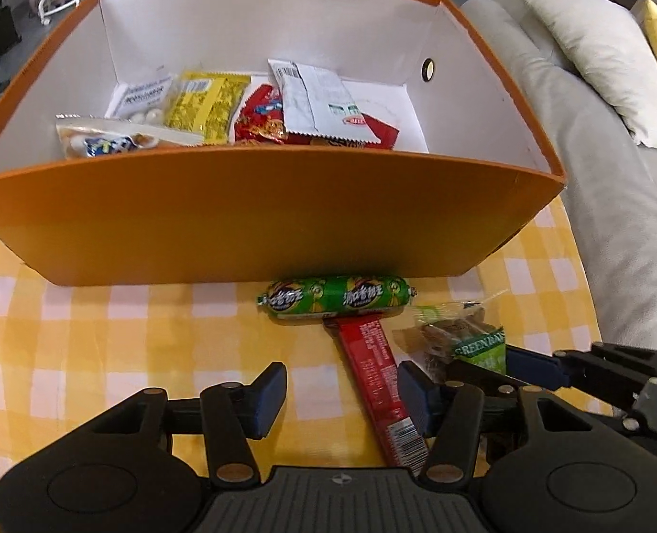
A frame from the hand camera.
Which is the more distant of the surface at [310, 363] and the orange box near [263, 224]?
Between the surface at [310, 363] and the orange box near [263, 224], the more distant from the lens is the surface at [310, 363].
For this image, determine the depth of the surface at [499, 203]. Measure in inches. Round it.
The surface at [499, 203] is at a depth of 6 inches.
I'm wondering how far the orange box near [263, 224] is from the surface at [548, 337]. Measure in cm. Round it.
The 3D distance between the surface at [548, 337] and the orange box near [263, 224] comes to 22 centimeters.
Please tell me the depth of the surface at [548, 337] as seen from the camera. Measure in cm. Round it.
The surface at [548, 337] appears at a camera distance of 23 centimeters.
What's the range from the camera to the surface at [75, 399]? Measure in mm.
The estimated depth of the surface at [75, 399] from the camera is 164 millimeters.
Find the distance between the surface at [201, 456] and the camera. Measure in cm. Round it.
The surface at [201, 456] appears at a camera distance of 17 centimeters.
